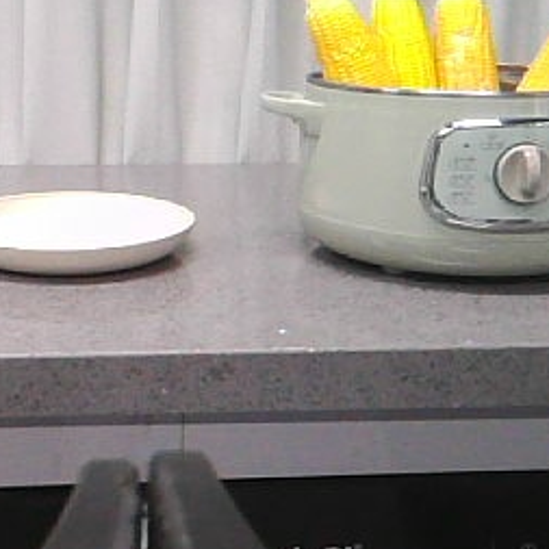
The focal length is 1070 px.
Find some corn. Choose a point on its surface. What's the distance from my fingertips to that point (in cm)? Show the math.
Where the fingertips would meet: pixel (141, 527), depth ≈ 12.0 cm
Corn: pixel (458, 27), depth ≈ 86.7 cm
Forward = object depth - fingertip depth = 86.7 - 12.0 = 74.7 cm
Right of the fingertips ≈ 25.6 cm
Down from the fingertips ≈ -21.7 cm
Total distance = √(forward² + right² + down²) = √(74.7² + 25.6² + (-21.7)²) = 81.9 cm
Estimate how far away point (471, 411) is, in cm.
65.0
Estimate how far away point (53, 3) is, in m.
1.174
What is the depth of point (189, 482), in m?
0.107
